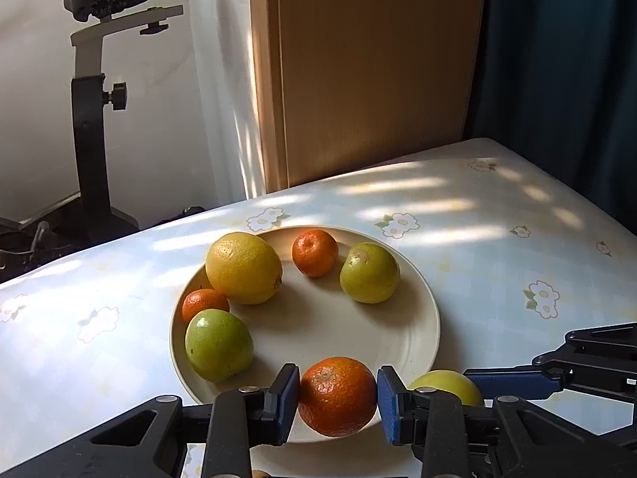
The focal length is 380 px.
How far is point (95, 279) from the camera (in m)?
0.326
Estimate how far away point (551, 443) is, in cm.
7.4
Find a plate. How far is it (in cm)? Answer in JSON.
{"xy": [310, 321], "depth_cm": 29.0}
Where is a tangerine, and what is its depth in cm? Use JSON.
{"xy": [338, 389], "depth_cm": 15.1}
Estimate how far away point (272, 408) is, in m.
0.107
